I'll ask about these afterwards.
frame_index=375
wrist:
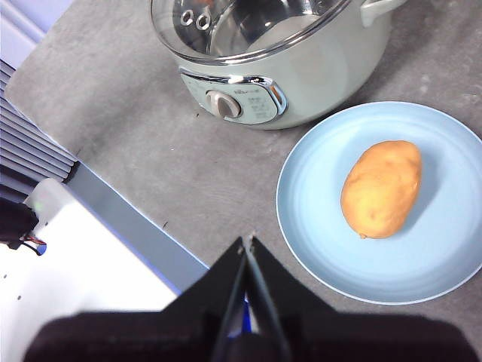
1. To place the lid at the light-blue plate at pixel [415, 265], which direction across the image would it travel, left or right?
right
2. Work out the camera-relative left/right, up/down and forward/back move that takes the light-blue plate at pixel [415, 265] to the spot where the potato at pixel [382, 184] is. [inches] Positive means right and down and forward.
[-1.5, -2.9, -0.7]
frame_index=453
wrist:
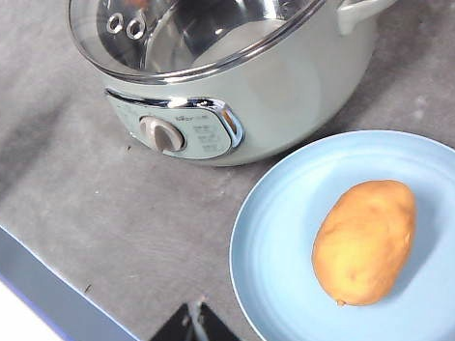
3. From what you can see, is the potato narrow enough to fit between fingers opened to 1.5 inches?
No.
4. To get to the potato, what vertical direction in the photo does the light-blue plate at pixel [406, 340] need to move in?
up
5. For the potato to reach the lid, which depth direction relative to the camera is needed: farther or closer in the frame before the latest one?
farther
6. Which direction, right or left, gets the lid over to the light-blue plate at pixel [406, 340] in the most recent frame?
right
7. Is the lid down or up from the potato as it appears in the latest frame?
up
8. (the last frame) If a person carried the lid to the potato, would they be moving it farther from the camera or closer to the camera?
closer
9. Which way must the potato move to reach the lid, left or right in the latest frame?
left
